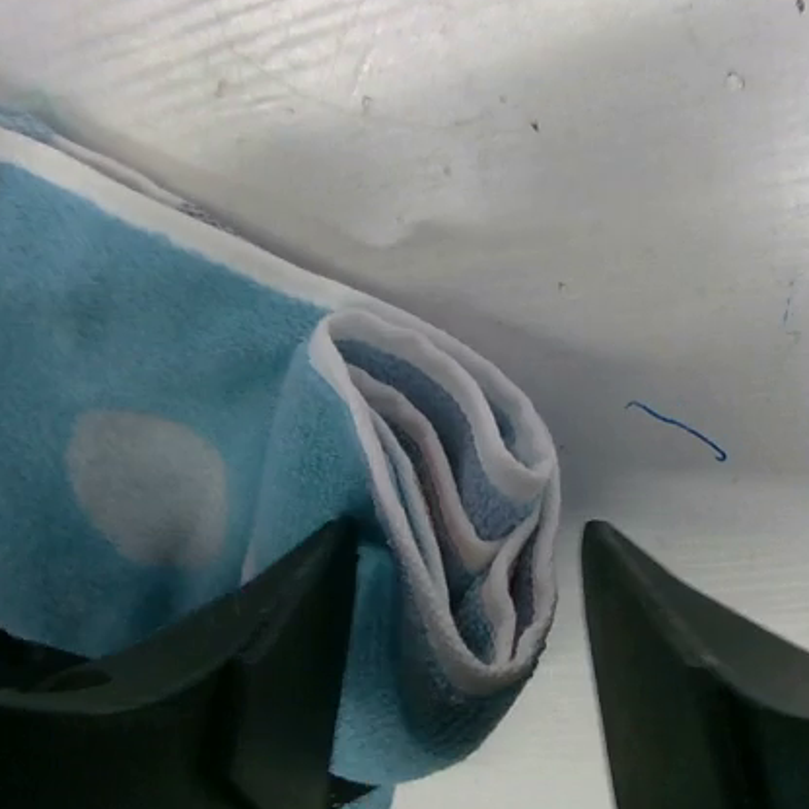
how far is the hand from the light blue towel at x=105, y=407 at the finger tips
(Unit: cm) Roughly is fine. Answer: 9
